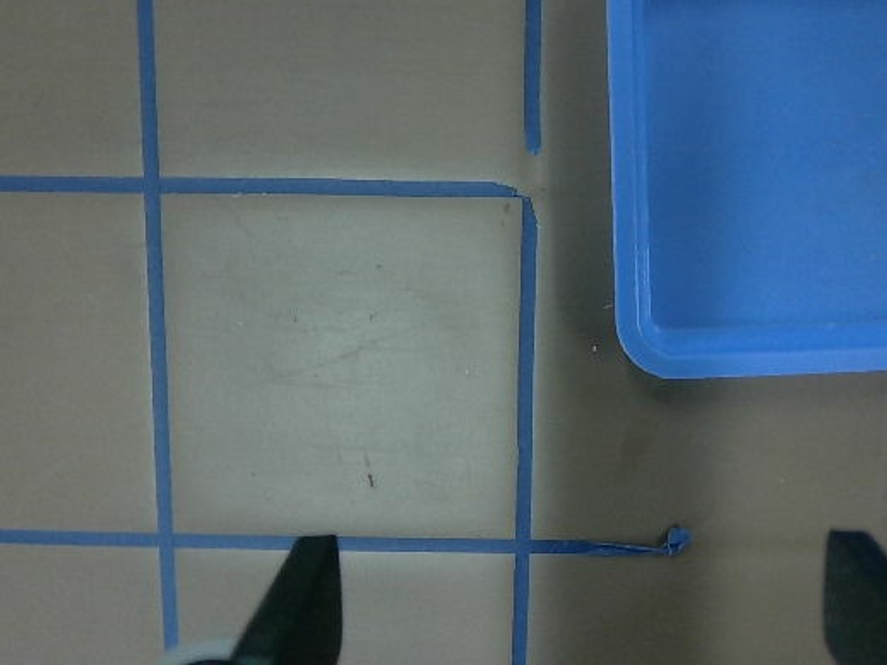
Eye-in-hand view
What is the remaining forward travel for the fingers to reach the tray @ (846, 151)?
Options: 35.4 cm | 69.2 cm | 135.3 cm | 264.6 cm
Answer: 35.4 cm
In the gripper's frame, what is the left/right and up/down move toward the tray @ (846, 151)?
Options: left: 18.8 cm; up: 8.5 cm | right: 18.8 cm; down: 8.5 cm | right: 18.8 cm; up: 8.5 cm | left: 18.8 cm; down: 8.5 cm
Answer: right: 18.8 cm; up: 8.5 cm
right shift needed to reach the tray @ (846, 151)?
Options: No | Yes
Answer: Yes
